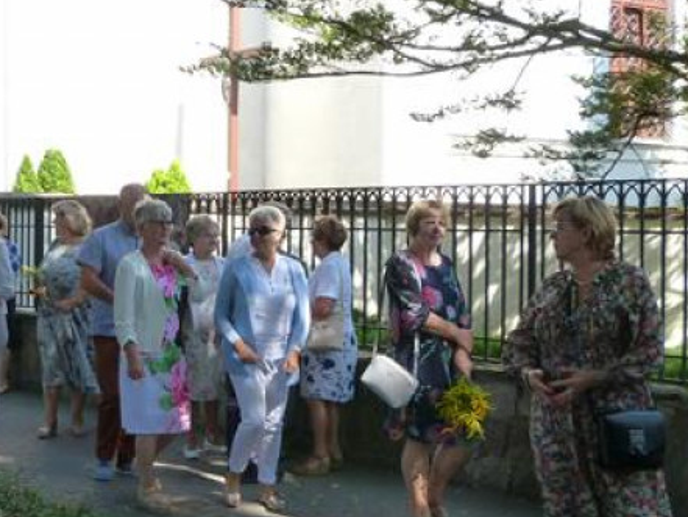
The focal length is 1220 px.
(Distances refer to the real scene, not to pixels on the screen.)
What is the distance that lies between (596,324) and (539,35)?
3416 millimetres

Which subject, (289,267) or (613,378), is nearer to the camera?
(613,378)

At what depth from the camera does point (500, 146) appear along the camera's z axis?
346 inches

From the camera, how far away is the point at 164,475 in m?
8.62

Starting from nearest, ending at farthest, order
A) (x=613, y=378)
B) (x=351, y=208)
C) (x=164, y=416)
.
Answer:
(x=613, y=378)
(x=164, y=416)
(x=351, y=208)

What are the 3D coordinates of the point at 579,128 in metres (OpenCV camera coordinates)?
(1.78, -0.98, 9.41)

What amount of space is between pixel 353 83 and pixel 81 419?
12292 millimetres

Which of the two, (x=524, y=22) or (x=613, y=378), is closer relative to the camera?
(x=613, y=378)

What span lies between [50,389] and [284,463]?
2402mm

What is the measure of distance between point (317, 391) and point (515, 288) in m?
1.61

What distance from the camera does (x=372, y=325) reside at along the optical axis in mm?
9991

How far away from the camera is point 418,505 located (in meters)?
6.87

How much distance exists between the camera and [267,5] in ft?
27.7

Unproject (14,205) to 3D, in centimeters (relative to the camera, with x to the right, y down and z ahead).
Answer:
(-372, -60, 1349)

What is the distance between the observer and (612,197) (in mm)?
8789

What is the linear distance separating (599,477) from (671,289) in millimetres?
3489

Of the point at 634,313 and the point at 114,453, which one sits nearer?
the point at 634,313

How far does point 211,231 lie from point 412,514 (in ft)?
8.71

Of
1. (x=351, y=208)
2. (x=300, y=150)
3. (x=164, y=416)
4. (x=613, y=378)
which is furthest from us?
(x=300, y=150)

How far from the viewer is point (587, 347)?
16.6 ft

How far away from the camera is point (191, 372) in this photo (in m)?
9.20

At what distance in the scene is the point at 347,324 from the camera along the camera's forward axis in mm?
8735

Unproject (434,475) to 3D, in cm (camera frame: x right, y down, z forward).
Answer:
(50, 123, 695)
